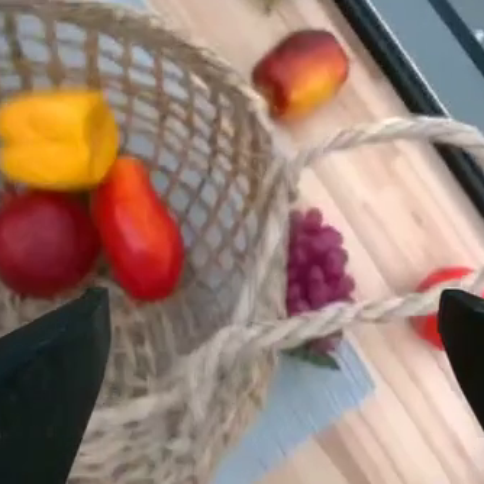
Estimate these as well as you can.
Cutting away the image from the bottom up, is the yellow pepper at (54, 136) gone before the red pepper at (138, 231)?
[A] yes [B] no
B
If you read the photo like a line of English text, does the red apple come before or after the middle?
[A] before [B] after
A
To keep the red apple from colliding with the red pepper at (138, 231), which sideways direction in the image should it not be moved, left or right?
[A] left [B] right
B
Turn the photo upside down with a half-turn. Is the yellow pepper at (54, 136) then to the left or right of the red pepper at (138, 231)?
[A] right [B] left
A
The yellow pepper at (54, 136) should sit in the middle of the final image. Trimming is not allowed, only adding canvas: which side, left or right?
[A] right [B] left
B
